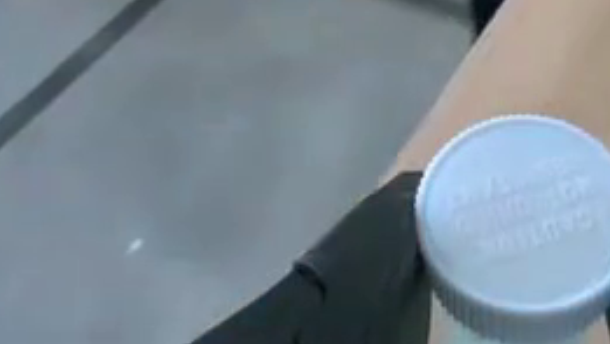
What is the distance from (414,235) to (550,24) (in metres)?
0.205

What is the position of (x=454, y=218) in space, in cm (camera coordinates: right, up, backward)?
(1.7, -0.5, -8.6)

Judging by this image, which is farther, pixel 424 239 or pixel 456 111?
pixel 456 111

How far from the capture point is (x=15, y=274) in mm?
1522

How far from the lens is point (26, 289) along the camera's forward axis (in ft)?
4.913

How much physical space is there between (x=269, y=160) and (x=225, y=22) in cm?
43.1

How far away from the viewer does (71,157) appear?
1655mm

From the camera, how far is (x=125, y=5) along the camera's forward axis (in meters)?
1.898

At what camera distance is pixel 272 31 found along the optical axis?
5.658 feet

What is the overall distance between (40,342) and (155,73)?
600 millimetres

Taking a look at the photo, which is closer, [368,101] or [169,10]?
[368,101]

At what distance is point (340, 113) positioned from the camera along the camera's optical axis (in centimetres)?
153.3

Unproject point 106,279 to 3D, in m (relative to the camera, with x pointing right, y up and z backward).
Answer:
(-0.338, -0.183, -1.457)

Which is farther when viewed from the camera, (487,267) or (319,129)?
(319,129)

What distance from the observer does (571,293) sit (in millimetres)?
79

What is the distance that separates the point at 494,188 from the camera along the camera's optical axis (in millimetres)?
86

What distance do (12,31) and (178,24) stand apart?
418 mm
